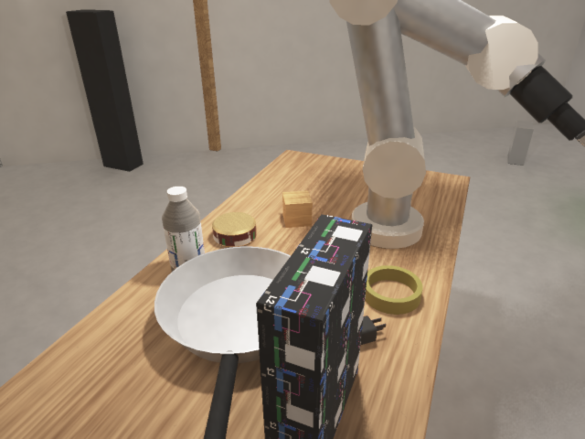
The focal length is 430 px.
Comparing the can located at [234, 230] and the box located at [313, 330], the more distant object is the can.
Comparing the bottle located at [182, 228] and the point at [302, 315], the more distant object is the bottle located at [182, 228].
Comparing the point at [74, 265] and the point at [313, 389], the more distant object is the point at [74, 265].
